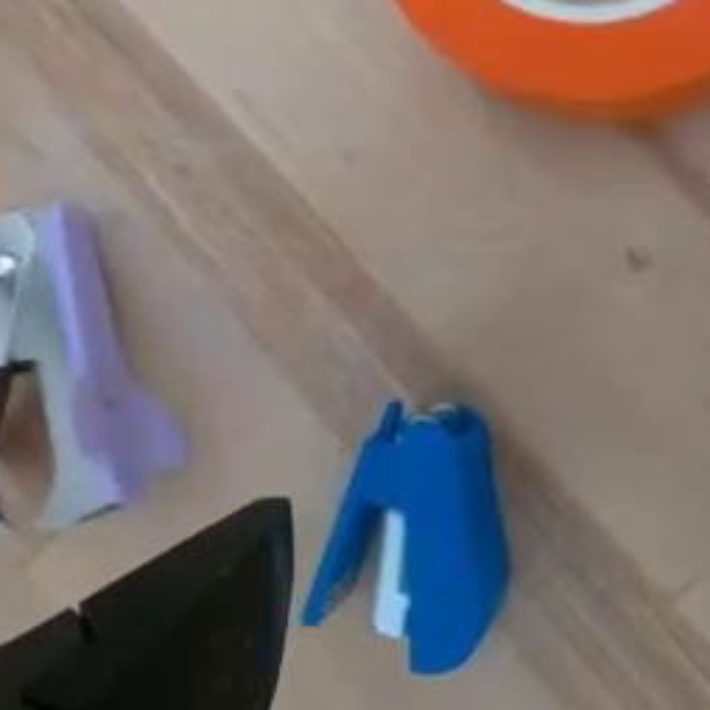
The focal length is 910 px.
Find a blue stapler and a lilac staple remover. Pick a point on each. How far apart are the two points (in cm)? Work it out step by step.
Blue stapler: pixel (423, 498), depth: about 12.9 cm
Lilac staple remover: pixel (26, 311), depth: about 15.0 cm
Gap across the image: about 7.2 cm
Depth gap = 15.0 - 12.9 = 2.1 cm
Straight-line distance = sqrt(gap across the image^2 + depth gap^2) = sqrt(7.2^2 + 2.1^2) = 7.5 cm
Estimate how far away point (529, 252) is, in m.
0.14
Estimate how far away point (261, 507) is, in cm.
10.2
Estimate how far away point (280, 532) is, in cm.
9.9
